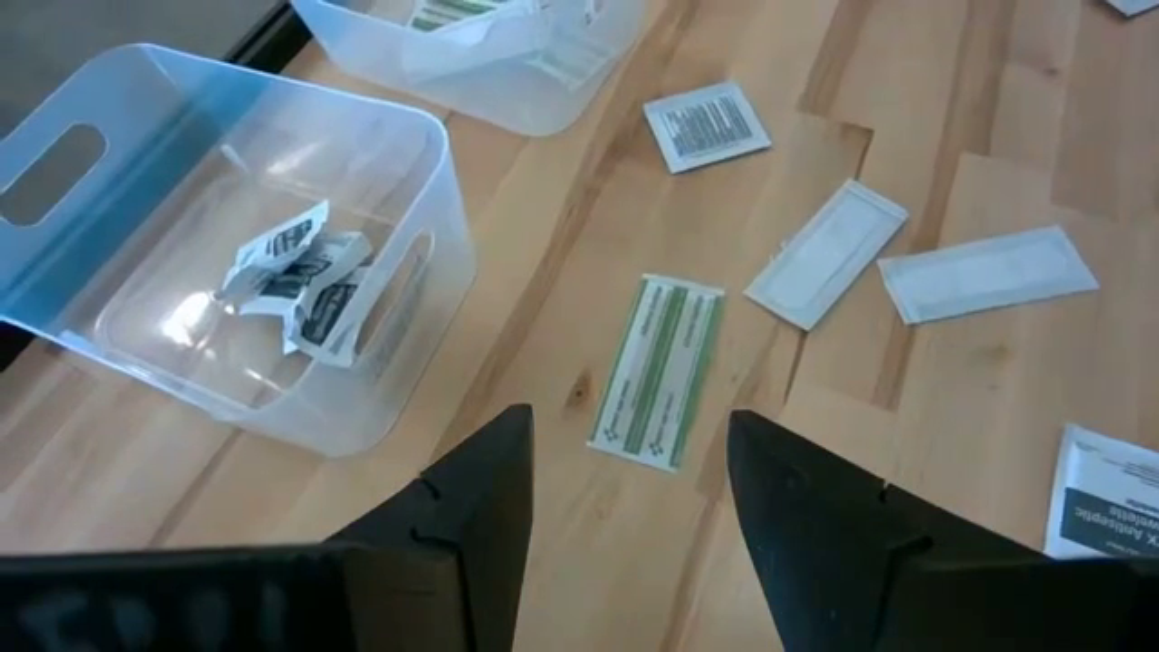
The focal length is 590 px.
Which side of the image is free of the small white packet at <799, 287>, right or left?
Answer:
left
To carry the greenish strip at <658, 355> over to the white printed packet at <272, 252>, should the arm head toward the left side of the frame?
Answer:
yes
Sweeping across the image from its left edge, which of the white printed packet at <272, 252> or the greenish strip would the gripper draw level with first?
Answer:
the white printed packet
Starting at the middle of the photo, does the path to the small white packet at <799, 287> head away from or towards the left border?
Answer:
away from
